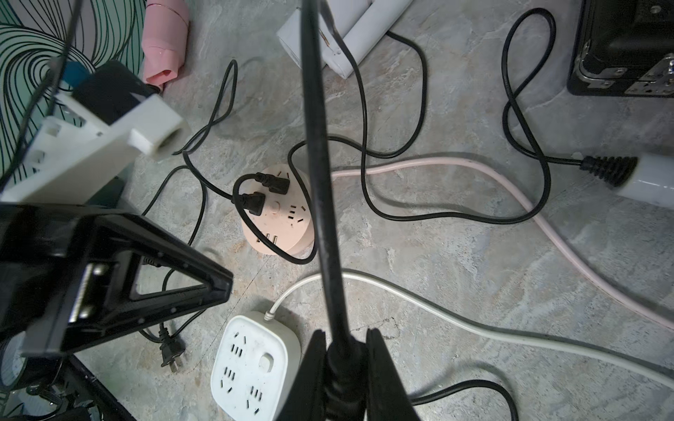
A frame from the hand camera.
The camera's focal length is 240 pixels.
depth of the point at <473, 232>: 0.237 m
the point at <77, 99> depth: 0.125 m
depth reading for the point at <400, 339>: 0.243 m
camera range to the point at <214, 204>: 0.373 m
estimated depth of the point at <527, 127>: 0.228 m
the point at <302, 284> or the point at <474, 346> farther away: the point at <302, 284>
